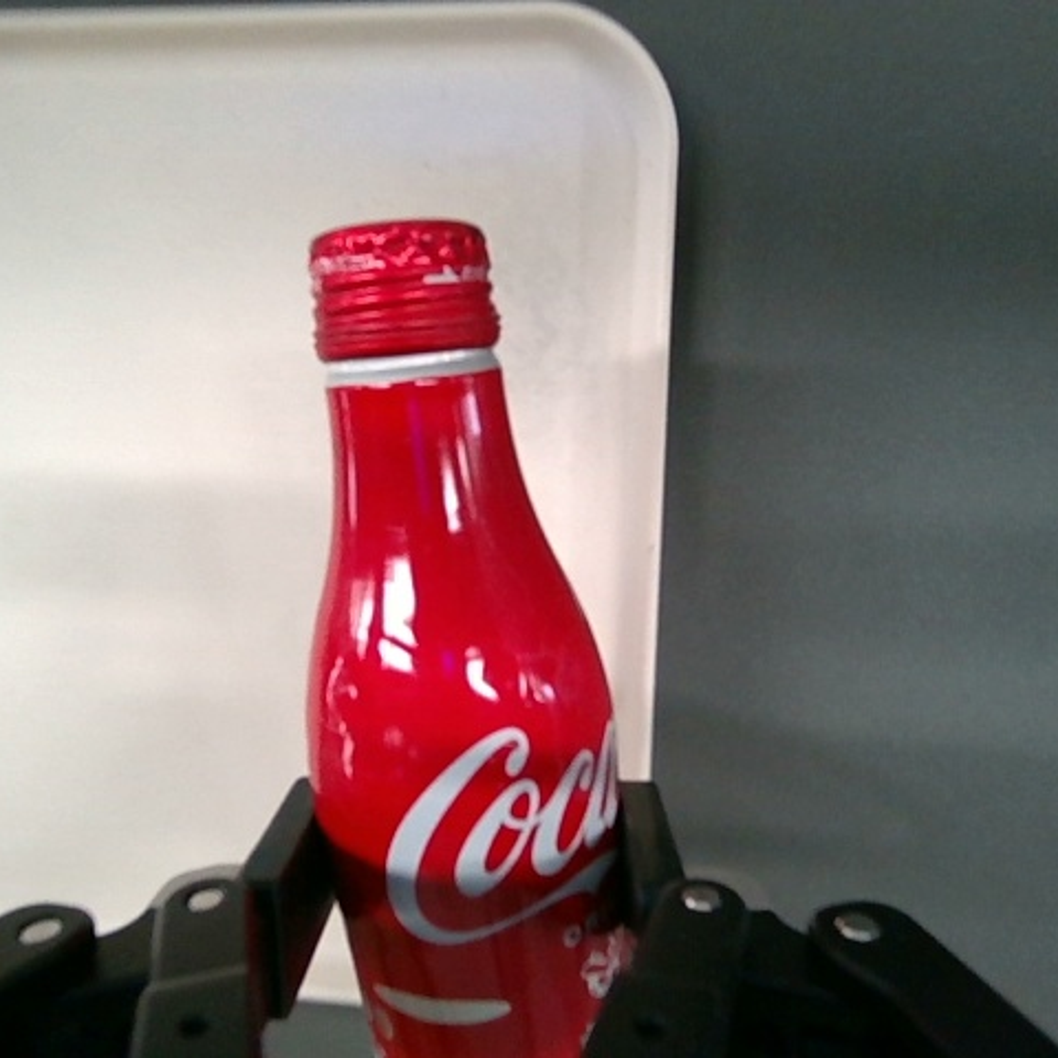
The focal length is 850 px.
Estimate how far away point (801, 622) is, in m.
0.24
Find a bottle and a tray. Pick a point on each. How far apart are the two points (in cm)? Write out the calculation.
Bottle: at (461, 750), depth ≈ 10.9 cm
Tray: at (65, 430), depth ≈ 25.1 cm
Gap in the image plane ≈ 14.0 cm
Depth gap = 25.1 − 10.9 = 14.2 cm
Total distance = √(gap in the image plane² + depth gap²) = √(14.0² + 14.2²) = 19.9 cm
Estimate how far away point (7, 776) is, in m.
0.26
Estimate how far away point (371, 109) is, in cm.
23.1
